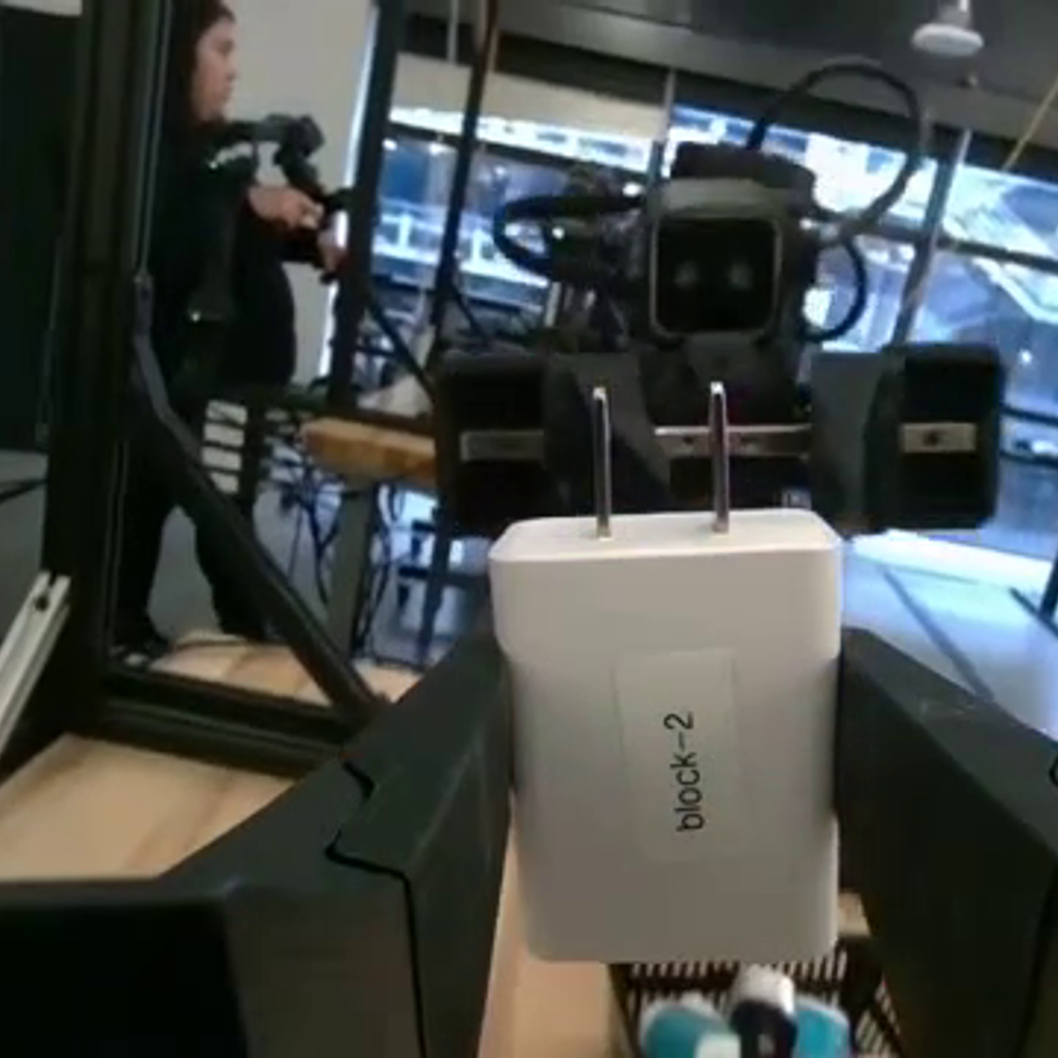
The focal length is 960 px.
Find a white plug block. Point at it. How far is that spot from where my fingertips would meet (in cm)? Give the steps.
Where the fingertips would meet: at (686, 682), depth ≈ 10.9 cm
White plug block: at (668, 618), depth ≈ 9.8 cm
Ahead = object depth - fingertip depth = 9.8 - 10.9 = -1.1 cm
Right of the fingertips ≈ -0.3 cm
Down from the fingertips ≈ -0.8 cm
Total distance = √(ahead² + right² + down²) = √((-1.1)² + (-0.3)² + (-0.8)²) = 1.4 cm
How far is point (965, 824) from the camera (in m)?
0.07
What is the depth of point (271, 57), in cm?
313.0
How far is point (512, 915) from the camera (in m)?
0.53
